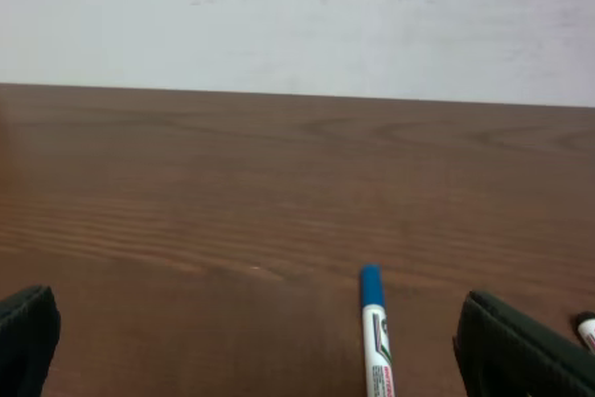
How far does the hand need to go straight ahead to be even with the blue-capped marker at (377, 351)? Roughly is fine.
0.10 m
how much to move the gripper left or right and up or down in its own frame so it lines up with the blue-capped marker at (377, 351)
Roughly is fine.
Right: 0.07 m, down: 0.14 m
